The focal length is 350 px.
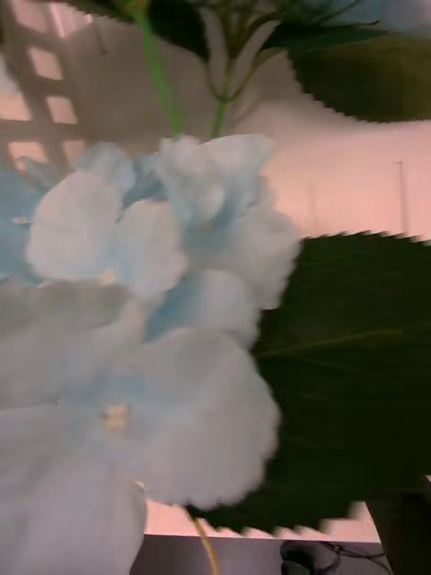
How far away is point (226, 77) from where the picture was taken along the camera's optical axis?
0.662ft

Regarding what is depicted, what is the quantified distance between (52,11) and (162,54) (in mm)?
74

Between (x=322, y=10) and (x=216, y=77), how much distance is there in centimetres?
6.6

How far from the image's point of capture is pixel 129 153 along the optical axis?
23.3 centimetres

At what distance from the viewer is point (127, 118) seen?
22.5cm

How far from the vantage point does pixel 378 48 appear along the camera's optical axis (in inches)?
6.23

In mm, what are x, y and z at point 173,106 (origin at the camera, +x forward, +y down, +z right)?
(217, -112, -25)

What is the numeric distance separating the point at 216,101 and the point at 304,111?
0.172 feet

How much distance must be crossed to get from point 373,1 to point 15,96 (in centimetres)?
17.4

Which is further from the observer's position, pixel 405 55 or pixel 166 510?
pixel 166 510

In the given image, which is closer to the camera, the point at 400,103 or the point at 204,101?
the point at 400,103

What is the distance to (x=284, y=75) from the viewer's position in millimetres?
199

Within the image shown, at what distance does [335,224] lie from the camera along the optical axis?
22.1 cm

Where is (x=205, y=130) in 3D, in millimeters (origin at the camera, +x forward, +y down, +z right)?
(219, -98, -5)

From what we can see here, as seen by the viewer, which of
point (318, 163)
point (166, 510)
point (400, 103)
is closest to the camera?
point (400, 103)

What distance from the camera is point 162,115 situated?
22.0cm

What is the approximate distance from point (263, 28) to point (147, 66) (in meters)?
0.072

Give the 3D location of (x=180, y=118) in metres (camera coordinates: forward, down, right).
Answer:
(0.219, -0.106, -0.020)

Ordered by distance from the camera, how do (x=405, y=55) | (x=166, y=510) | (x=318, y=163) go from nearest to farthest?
1. (x=405, y=55)
2. (x=318, y=163)
3. (x=166, y=510)

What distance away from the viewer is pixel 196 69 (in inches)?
8.16

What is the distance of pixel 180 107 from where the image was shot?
216mm

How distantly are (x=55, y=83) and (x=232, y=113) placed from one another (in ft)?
0.351
